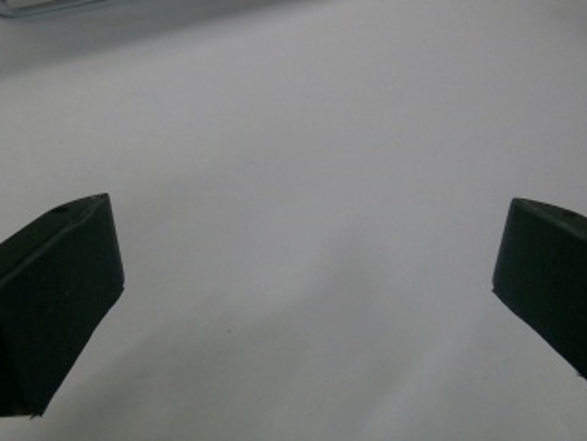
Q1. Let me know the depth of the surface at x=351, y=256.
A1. I'd estimate 6.2 inches.

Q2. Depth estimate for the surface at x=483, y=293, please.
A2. The depth is 6.3 inches.

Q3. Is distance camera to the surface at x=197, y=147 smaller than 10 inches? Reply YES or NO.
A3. YES.

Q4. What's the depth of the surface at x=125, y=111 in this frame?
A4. Roughly 6.9 inches from the viewpoint.

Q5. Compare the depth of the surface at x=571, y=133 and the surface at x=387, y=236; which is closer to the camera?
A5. Closer: the surface at x=387, y=236

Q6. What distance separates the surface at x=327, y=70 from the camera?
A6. It's roughly 8.9 inches from the lens.

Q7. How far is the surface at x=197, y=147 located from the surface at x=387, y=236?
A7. Approximately 3.5 inches.

